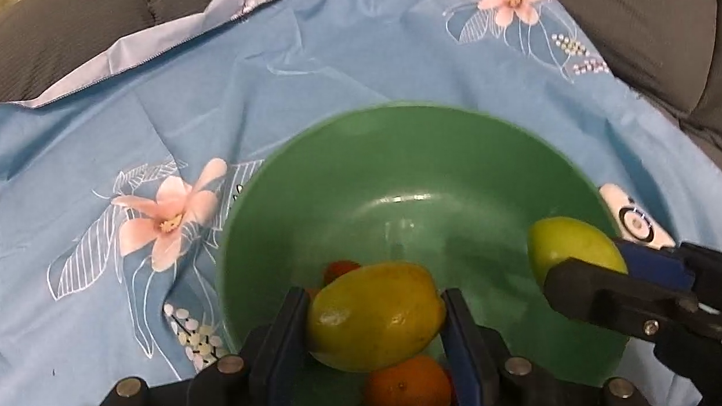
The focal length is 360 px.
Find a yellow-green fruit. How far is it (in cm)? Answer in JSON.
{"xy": [379, 314], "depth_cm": 9.8}
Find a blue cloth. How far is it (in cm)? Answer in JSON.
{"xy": [102, 306], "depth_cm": 19.4}
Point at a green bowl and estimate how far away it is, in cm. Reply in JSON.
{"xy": [441, 188], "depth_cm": 25.2}
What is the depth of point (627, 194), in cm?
27.3
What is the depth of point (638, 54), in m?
0.447
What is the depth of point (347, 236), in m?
0.237
